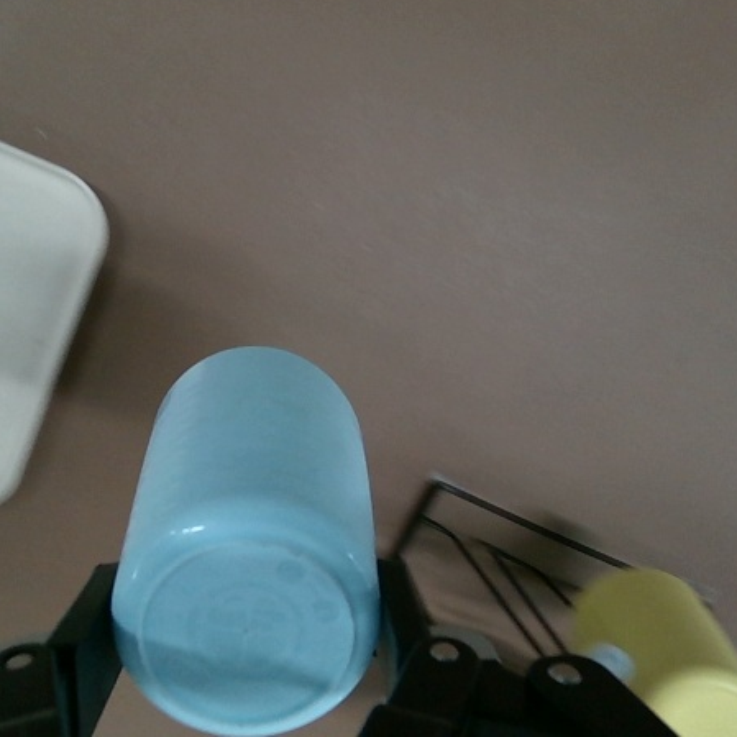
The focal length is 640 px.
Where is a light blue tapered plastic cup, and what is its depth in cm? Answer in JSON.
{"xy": [245, 598], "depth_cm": 12.7}
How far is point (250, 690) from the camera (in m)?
0.132
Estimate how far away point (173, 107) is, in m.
0.363
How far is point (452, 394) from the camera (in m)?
0.414
